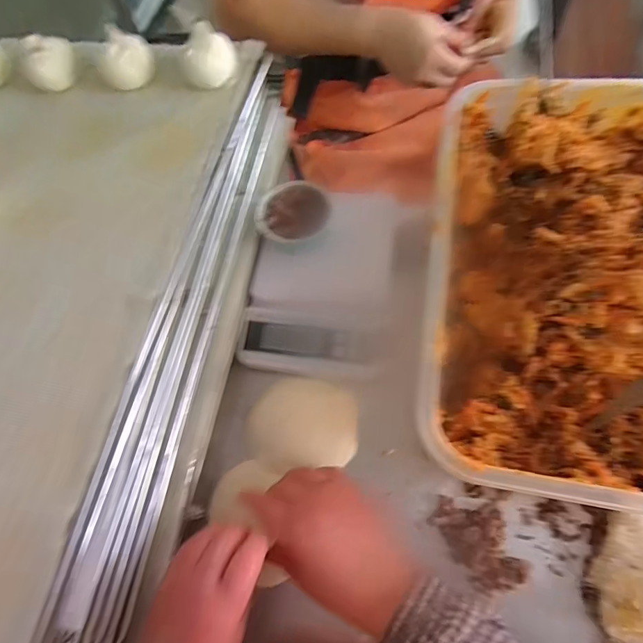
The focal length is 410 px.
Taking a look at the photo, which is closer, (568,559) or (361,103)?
(568,559)

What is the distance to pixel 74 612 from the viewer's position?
0.278 m

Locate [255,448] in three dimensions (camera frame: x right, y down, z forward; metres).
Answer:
(-0.068, 0.129, 0.415)

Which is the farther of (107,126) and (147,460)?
(107,126)

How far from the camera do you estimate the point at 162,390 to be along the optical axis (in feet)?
1.153

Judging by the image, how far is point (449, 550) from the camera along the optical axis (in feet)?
1.183

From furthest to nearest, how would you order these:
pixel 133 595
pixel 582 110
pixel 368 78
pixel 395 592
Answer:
1. pixel 368 78
2. pixel 582 110
3. pixel 133 595
4. pixel 395 592

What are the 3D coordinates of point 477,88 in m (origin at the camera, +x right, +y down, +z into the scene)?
(0.158, -0.237, 0.418)

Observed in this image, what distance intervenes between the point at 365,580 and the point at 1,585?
243 millimetres

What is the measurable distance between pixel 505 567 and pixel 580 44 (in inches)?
43.37

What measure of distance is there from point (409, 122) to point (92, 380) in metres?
0.591

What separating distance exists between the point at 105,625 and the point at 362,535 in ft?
0.653

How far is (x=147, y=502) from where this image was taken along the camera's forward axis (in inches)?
13.00

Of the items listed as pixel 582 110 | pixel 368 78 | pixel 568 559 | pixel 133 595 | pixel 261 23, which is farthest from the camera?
pixel 368 78

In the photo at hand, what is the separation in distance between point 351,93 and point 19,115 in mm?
442

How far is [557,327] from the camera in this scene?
0.319 m

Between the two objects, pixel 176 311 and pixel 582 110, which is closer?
pixel 176 311

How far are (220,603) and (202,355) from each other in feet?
0.661

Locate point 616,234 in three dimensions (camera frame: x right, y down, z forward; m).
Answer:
(0.237, -0.070, 0.329)

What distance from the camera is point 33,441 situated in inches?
12.34

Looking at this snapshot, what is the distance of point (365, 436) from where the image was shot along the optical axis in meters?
0.411

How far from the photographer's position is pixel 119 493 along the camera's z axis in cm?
31.3

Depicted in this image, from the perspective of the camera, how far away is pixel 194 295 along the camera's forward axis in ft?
1.273
